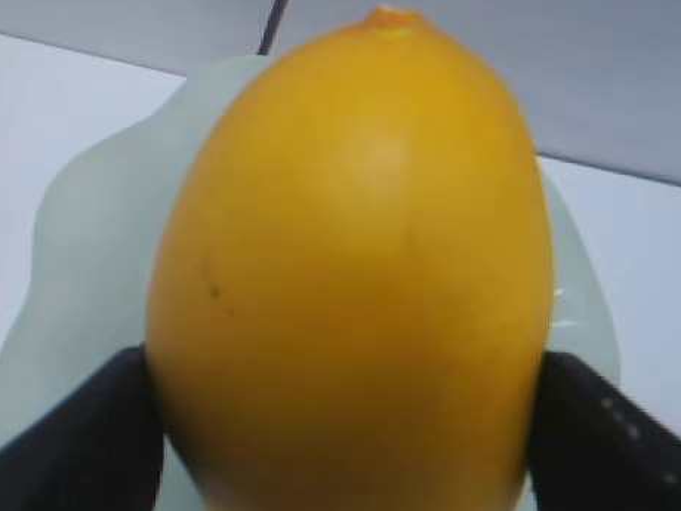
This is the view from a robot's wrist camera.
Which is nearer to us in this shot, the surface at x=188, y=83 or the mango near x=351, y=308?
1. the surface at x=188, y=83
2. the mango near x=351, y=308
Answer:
2. the mango near x=351, y=308
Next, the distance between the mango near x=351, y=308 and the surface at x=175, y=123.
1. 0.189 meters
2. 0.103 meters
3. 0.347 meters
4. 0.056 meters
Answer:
1. 0.189 meters
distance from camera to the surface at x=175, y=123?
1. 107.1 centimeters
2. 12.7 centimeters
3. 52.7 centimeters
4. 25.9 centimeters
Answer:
4. 25.9 centimeters
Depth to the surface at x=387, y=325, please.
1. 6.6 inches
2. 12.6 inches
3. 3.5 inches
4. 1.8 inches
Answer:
3. 3.5 inches
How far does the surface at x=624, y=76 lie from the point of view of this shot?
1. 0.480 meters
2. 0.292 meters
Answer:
2. 0.292 meters
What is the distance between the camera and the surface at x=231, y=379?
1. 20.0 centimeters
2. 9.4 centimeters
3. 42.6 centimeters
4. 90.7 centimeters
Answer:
2. 9.4 centimeters
